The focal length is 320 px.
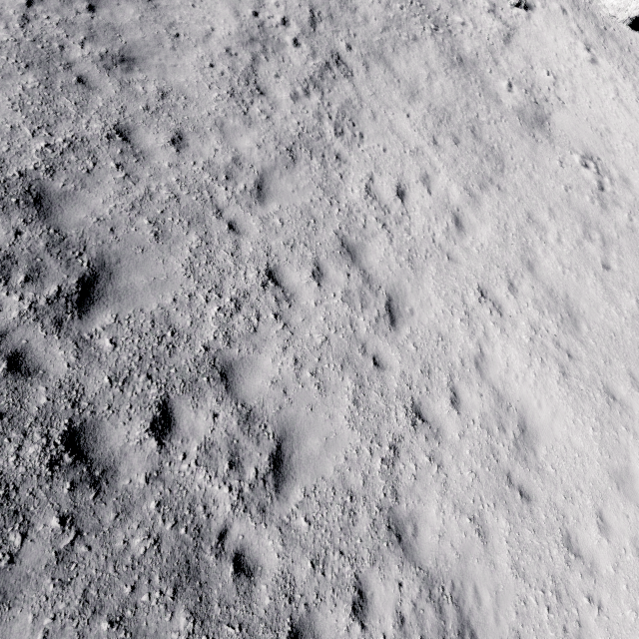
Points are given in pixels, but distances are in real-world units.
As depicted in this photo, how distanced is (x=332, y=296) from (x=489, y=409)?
4437 mm

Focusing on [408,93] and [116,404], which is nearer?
[116,404]

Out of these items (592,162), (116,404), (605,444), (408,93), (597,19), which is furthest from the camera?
(597,19)

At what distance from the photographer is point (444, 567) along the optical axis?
18.4ft

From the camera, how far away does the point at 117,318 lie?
199 inches

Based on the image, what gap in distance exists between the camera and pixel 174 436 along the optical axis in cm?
480

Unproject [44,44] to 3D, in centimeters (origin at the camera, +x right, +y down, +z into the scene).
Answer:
(-546, -546, 634)

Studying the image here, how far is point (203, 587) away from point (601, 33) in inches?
1275

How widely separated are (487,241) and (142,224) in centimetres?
911

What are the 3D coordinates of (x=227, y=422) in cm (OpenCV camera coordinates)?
(-149, 167, 516)

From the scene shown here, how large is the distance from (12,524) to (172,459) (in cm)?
174

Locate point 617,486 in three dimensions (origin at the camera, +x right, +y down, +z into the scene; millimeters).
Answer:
(6923, 3885, 7422)

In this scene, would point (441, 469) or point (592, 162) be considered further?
point (592, 162)

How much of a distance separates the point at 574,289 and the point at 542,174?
491 cm

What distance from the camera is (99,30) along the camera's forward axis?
279 inches

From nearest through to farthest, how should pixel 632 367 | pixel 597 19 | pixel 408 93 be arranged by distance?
pixel 632 367
pixel 408 93
pixel 597 19

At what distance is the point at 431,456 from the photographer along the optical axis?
6352 millimetres

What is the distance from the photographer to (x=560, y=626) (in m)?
5.90

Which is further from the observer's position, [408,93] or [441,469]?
[408,93]

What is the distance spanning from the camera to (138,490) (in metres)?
4.36

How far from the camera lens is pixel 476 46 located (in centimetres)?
1459

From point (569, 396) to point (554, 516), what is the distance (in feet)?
9.59

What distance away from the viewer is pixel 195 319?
220 inches
